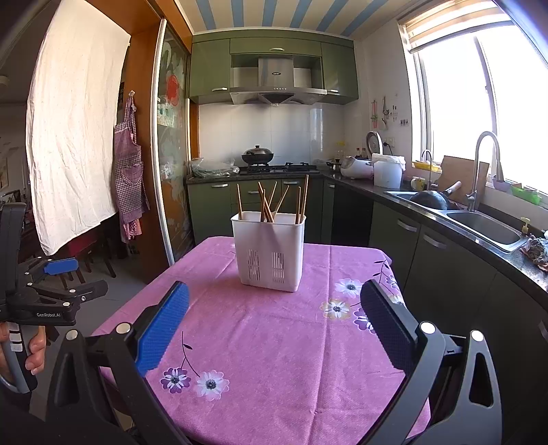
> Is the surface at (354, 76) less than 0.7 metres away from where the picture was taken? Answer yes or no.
No
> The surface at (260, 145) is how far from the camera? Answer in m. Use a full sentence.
The camera's distance to the surface at (260, 145) comes out to 2.25 metres.
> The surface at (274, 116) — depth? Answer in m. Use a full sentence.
The camera is separated from the surface at (274, 116) by 2.16 metres.
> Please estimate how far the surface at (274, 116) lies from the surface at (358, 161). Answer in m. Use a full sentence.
The Euclidean distance from the surface at (274, 116) to the surface at (358, 161) measures 1.20 metres.
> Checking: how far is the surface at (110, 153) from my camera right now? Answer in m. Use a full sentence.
The distance between the lens and the surface at (110, 153) is 1.05 metres.
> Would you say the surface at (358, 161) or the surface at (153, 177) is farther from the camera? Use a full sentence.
Checking the surface at (358, 161) against the surface at (153, 177), the farther from the camera turns out to be the surface at (358, 161).
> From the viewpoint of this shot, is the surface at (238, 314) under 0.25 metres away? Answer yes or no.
No
